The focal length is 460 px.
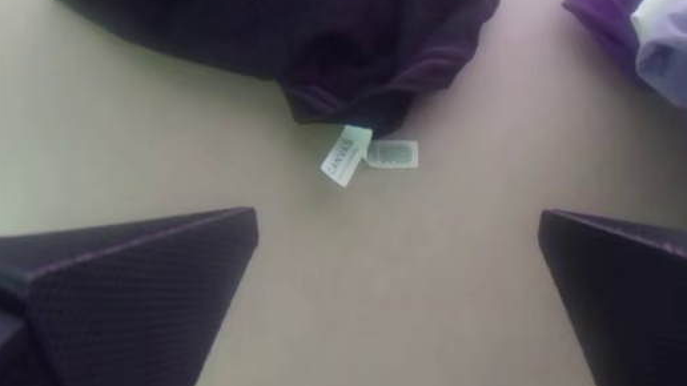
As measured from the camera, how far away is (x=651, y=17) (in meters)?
0.188

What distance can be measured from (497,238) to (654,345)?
0.197m

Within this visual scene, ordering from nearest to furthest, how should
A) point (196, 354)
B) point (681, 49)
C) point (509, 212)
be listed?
point (196, 354), point (681, 49), point (509, 212)

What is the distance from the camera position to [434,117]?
26.5 cm

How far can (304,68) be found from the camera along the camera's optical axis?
0.240 m

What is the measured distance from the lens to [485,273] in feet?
0.839

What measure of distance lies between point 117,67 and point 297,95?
0.463 ft

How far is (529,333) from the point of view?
251 mm

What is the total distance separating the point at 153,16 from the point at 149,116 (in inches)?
2.66

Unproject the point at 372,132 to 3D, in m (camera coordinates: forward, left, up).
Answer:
(0.252, -0.016, 0.034)

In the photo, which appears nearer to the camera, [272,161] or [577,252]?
[577,252]

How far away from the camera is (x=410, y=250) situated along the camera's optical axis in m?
0.260

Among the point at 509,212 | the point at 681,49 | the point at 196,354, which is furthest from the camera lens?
the point at 509,212

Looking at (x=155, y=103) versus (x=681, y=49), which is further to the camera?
(x=155, y=103)

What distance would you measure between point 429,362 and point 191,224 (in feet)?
0.696

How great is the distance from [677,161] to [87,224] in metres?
0.398

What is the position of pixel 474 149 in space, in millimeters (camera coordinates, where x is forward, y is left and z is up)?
(262, -77, 25)

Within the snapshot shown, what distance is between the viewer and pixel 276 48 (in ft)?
0.773

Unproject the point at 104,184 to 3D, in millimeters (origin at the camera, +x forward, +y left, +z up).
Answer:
(274, 158, -1)

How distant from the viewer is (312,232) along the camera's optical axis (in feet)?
0.865

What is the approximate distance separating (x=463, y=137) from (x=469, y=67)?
4.5 centimetres

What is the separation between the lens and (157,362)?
74 millimetres

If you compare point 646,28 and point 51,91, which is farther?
point 51,91
